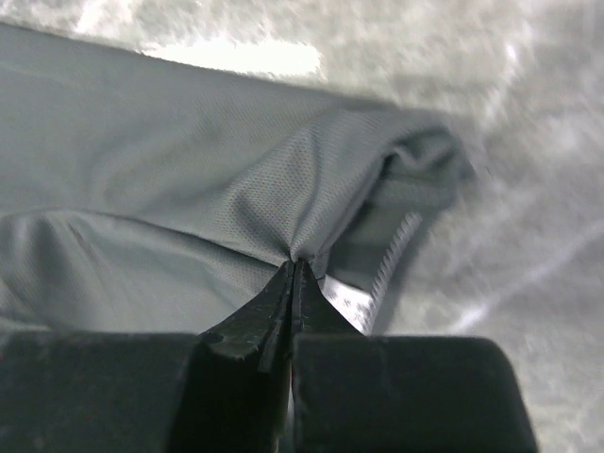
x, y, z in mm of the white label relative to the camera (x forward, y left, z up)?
(162, -19, -34)
